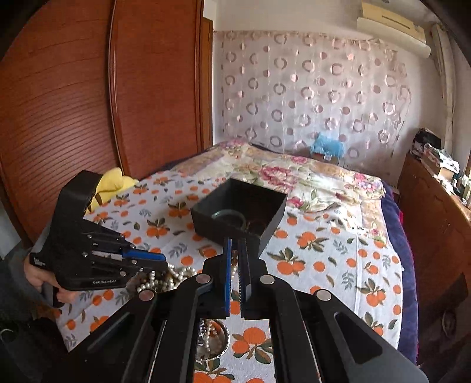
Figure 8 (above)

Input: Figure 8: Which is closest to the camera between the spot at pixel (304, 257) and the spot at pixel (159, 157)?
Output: spot at pixel (304, 257)
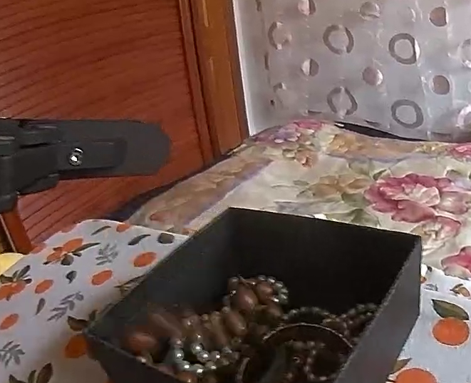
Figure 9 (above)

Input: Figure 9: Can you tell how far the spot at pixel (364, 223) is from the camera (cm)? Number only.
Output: 90.3
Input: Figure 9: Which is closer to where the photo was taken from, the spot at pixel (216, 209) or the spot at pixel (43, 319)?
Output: spot at pixel (43, 319)
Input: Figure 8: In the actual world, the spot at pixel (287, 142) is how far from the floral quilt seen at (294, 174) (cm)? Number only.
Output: 100.3
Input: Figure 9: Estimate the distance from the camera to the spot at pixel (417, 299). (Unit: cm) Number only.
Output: 21.4
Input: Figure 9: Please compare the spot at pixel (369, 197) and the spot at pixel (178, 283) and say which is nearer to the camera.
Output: spot at pixel (178, 283)
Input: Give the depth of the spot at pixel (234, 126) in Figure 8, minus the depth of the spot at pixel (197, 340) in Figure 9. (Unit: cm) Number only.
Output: 199.7
